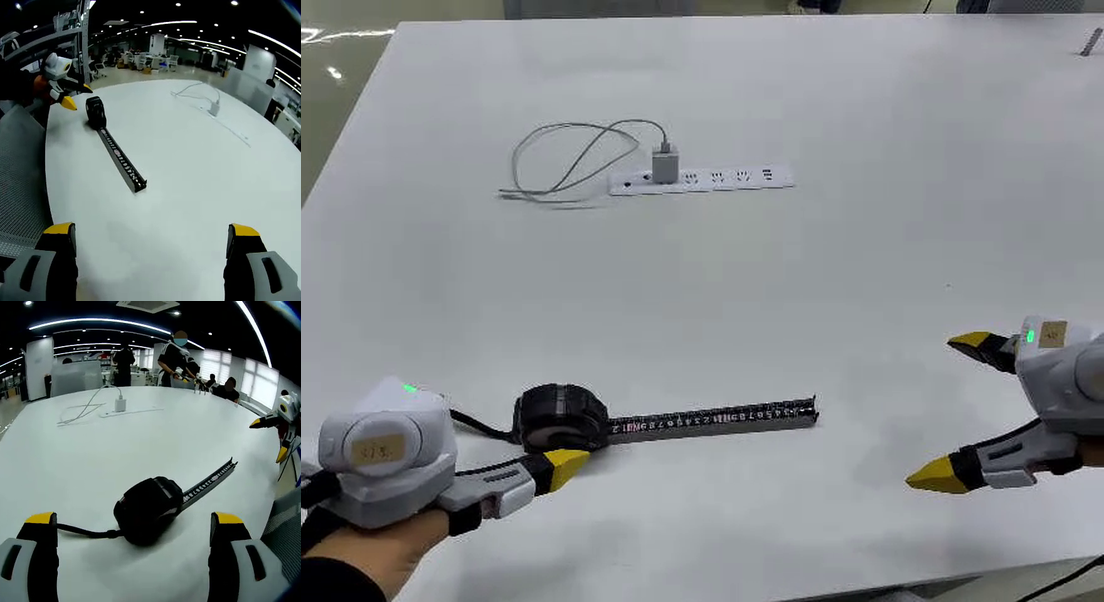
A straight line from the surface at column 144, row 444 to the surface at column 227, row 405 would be 123.4 cm long.
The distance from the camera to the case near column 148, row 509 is 11.7 cm.
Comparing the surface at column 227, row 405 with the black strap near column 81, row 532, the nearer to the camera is the black strap near column 81, row 532.
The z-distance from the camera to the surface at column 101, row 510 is 18.7 cm.
